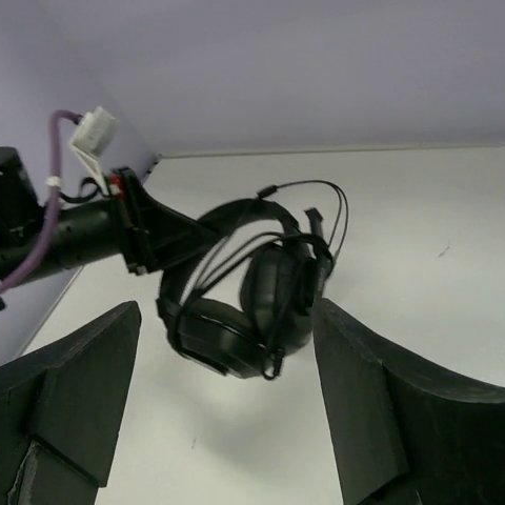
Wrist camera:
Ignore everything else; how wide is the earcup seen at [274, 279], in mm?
Around 49 millimetres.
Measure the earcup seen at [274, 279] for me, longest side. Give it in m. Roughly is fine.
Around 0.08 metres.
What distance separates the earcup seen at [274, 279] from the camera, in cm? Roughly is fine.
Around 32 centimetres.
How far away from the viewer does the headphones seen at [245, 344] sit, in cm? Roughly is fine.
Around 31 centimetres.
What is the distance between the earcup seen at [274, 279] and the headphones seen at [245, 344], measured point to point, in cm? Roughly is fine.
Around 5 centimetres.
